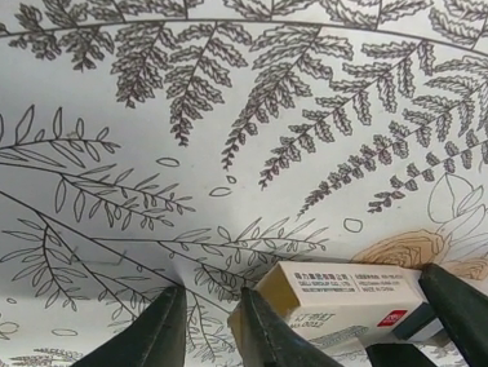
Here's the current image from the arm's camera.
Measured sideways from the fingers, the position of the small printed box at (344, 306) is 4 cm right.
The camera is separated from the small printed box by 14 cm.
